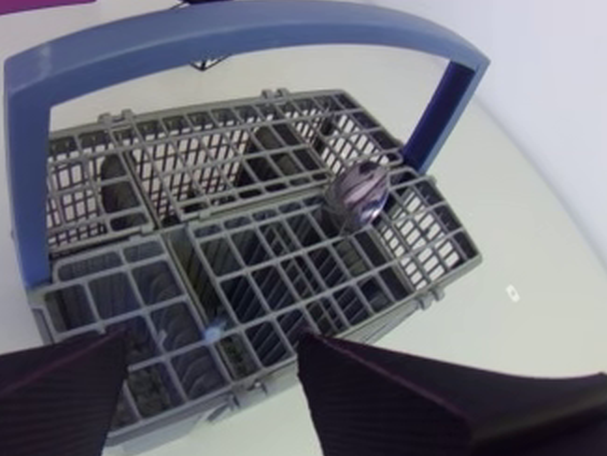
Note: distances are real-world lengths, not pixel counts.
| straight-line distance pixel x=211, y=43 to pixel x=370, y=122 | 7.4 inches. |
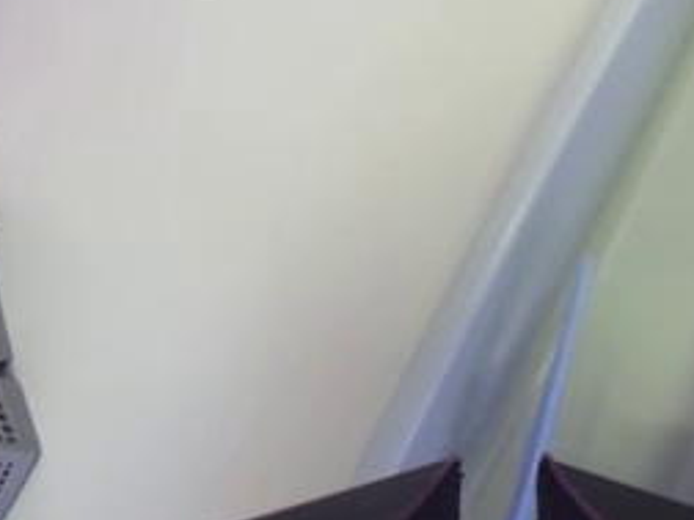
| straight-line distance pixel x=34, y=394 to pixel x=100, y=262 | 3.2 inches. |
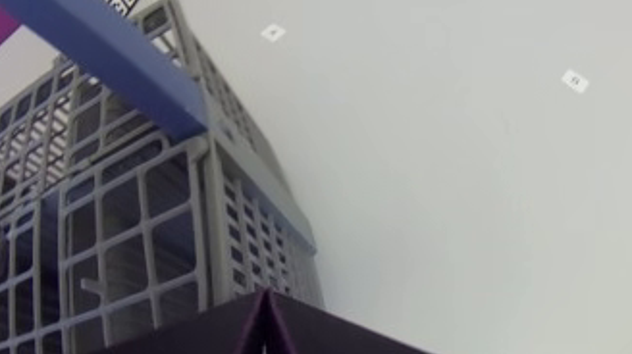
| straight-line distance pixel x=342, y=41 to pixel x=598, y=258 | 9.0 inches. |
